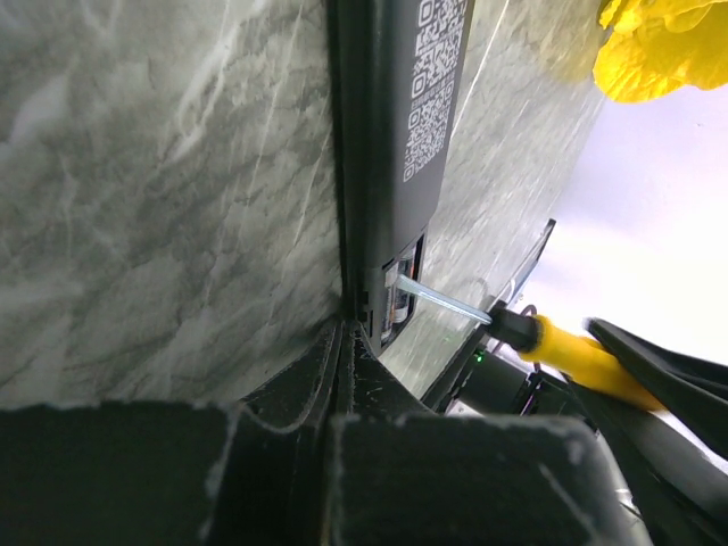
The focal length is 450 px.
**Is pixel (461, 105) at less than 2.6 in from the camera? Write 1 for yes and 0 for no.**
0

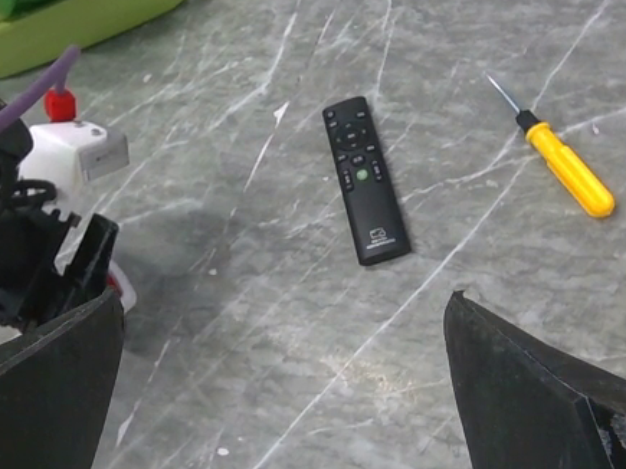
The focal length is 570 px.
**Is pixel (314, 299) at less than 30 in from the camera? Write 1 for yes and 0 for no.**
1

